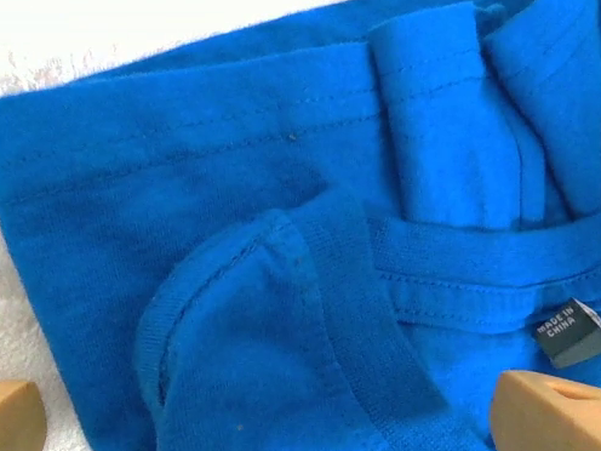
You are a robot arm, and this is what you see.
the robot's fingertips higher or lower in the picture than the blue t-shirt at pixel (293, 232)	lower
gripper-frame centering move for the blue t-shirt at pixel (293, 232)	0.7 centimeters right; 2.5 centimeters up
